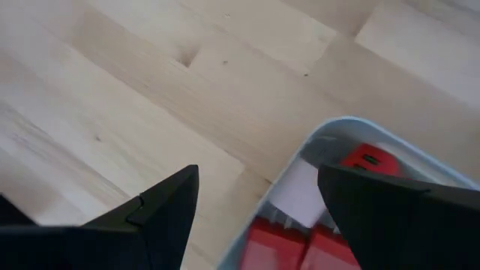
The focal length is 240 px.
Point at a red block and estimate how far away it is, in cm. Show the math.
Location: (275, 244)
Edge pixels: (247, 242), (302, 256)
Apparent size = sqrt((302 - 247)^2 + (256 - 242)^2) = 57 px
Actual size ≈ 4.4 cm
Distance from the camera = focal length * actual size / apparent size = 240 * 4.4 / 57 = 18.5 cm
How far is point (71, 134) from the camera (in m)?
0.257
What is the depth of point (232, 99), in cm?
22.6
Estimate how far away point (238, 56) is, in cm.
22.3
